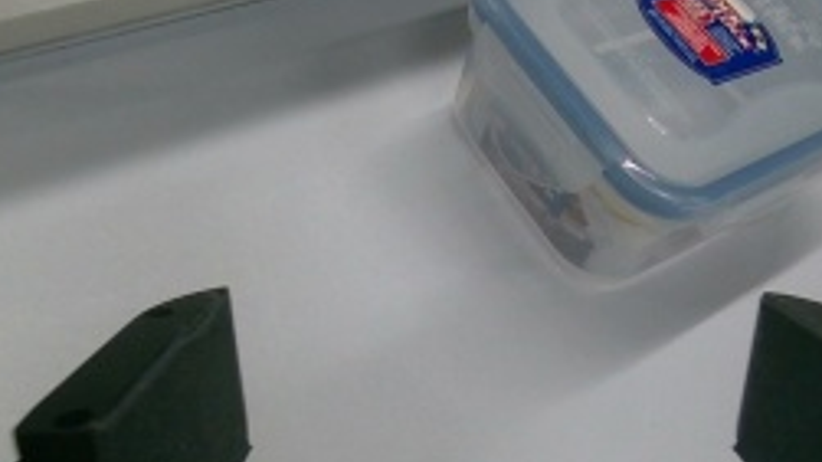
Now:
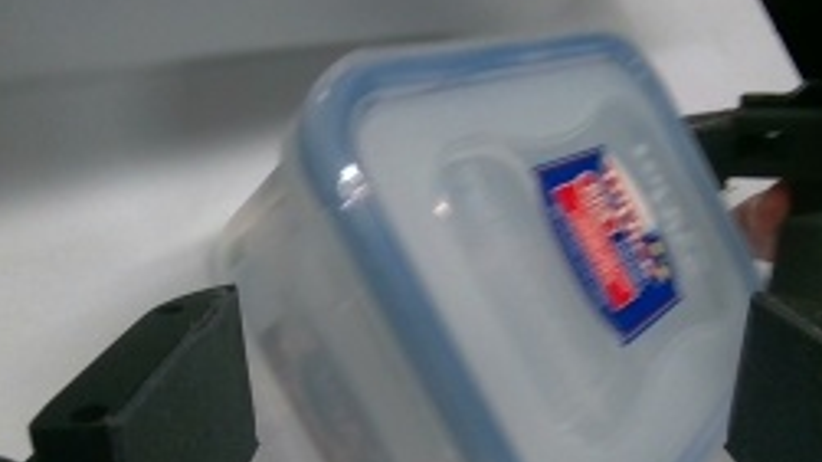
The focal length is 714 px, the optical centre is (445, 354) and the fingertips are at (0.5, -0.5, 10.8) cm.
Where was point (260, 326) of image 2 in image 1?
[479, 135]
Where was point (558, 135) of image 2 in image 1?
out of view
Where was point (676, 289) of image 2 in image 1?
[774, 56]
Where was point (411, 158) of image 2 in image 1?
out of view
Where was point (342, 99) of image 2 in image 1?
out of view
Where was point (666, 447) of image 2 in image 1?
[759, 149]
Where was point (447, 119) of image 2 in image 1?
out of view
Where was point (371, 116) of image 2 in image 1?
out of view
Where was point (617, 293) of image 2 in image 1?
[709, 55]
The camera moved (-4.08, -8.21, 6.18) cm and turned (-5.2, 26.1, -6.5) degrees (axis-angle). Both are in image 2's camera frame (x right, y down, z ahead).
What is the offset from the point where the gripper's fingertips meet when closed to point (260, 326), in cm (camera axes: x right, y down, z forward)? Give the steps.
In image 1: (479, 135)
Lens distortion: small
With the camera's turn undone = (479, 135) rotated by (5.2, -26.1, 6.5) degrees = (165, 26)
Disparity in y = 26 - 326 = -300 px
Pixels from centre = 26 - 354 = -328 px
Depth = (focal length · move down - pixels from centre · move ahead) / disparity = (714 · (-8.21) - (-328) · 6.18) / (-300) = (-5861.94 - (-2027.04)) / (-300) = -3834.9 / (-300) = 12.8 cm
Right of the camera = (x - centre x) · depth / focal length = (260 - 445) · 12.8 / 714 = -3.3 cm
Down from the camera = (y - centre y) · depth / focal length = (326 - 354) · 12.8 / 714 = -0.5 cm
Offset = (right, down, depth) - fingertips = (-3.3, -0.5, 12.8) - (0.5, -0.5, 10.8) = (-3.8, 0.0, 2.0) cm
If I closed now, would that point be between the fingertips? no
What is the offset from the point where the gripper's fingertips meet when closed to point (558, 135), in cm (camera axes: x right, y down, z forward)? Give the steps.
In image 1: out of view, so can't triangulate
Estimated depth ≈ 13.9 cm
Right of the camera = (x - centre x) · depth / focal length = (558 - 445) · 13.9 / 714 = 2.2 cm
Down from the camera = (y - centre y) · depth / focal length = (135 - 354) · 13.9 / 714 = -4.3 cm
Offset = (right, down, depth) - fingertips = (2.2, -4.3, 13.9) - (0.5, -0.5, 10.8) = (1.7, -3.8, 3.1) cm
If I closed now, would that point be between the fingertips? no
